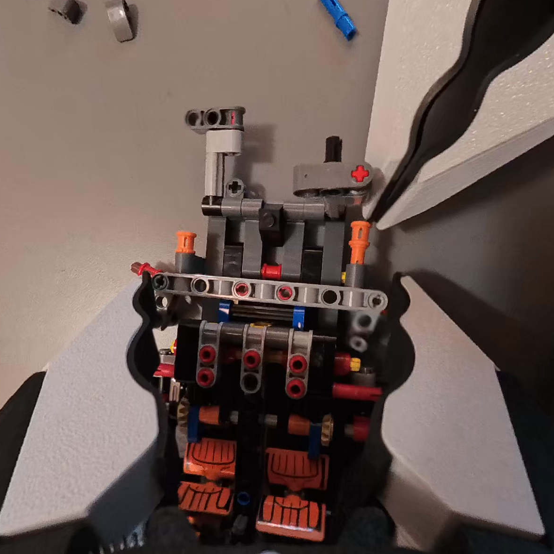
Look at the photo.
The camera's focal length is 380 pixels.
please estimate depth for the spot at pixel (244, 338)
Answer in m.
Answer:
0.131 m
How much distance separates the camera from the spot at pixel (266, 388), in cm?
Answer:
13.6 cm
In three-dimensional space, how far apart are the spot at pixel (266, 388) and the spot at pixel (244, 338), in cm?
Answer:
2.1 cm
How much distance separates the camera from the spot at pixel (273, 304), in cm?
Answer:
14.5 cm
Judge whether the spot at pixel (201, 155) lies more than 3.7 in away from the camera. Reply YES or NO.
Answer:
YES
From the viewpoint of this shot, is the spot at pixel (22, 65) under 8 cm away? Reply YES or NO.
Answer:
NO
